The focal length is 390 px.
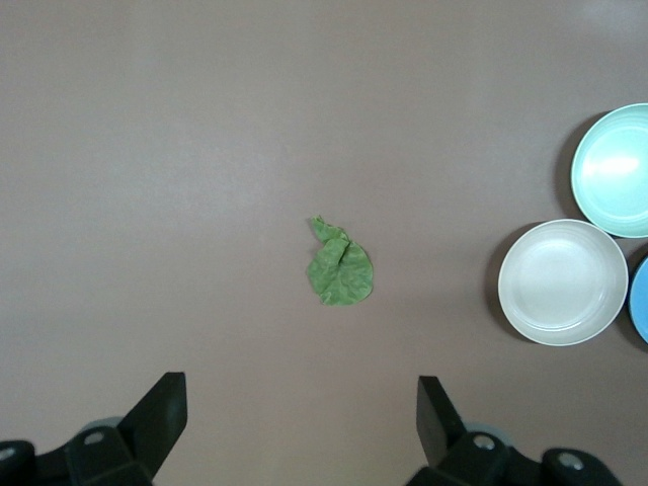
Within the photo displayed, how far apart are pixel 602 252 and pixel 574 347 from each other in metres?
0.160

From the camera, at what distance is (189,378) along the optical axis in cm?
65.7

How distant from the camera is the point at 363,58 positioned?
1.957ft

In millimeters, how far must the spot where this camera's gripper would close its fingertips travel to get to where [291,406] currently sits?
535

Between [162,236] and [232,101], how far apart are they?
24.2 cm

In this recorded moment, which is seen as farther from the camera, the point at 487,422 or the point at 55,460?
the point at 487,422

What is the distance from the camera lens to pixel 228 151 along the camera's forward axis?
0.616m

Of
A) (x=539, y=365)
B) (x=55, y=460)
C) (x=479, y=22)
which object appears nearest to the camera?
(x=55, y=460)

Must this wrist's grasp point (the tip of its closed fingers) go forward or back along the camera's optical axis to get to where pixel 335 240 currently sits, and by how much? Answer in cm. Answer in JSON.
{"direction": "forward", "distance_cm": 44.7}

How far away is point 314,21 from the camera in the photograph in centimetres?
59.3

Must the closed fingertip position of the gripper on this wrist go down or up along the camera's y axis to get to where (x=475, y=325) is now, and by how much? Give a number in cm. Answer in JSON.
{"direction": "down", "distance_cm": 6.4}

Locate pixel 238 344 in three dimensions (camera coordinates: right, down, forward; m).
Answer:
(-0.147, 0.161, 0.648)

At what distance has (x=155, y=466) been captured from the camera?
122 millimetres

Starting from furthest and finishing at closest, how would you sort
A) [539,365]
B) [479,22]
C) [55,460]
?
1. [539,365]
2. [479,22]
3. [55,460]

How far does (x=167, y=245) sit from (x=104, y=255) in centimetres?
10.7

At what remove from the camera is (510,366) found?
63.8 centimetres

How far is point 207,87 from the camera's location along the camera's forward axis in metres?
0.607

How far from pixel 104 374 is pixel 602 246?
2.727ft

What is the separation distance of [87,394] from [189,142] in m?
0.462

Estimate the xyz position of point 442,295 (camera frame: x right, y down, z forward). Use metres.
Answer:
(0.186, 0.077, 0.630)

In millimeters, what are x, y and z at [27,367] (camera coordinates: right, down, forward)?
(-509, 204, 662)

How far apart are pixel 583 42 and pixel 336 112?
1.265ft

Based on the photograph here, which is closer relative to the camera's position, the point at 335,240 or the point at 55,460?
the point at 55,460

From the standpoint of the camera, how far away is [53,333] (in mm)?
655

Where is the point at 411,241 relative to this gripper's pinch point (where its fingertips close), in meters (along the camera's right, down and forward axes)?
(0.144, -0.071, 0.459)

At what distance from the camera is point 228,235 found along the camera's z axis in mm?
630

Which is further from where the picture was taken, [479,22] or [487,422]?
[487,422]
